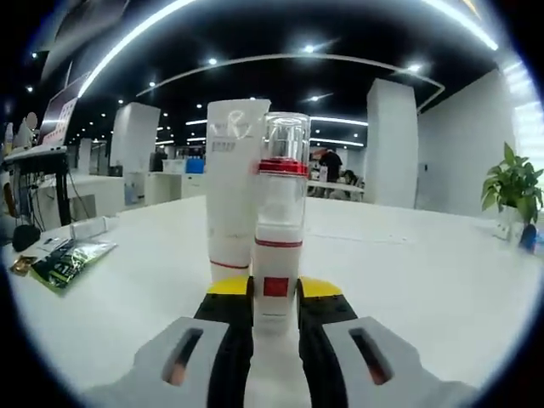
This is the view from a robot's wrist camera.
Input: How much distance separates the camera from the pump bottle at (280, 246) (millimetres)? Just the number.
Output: 104
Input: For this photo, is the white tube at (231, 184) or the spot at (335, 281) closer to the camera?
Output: white tube at (231, 184)
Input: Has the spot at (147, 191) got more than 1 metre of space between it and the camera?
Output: yes
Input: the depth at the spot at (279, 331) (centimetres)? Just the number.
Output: 11.4
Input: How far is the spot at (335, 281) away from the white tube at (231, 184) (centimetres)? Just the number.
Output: 16.9
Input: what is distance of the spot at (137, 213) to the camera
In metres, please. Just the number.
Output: 0.381
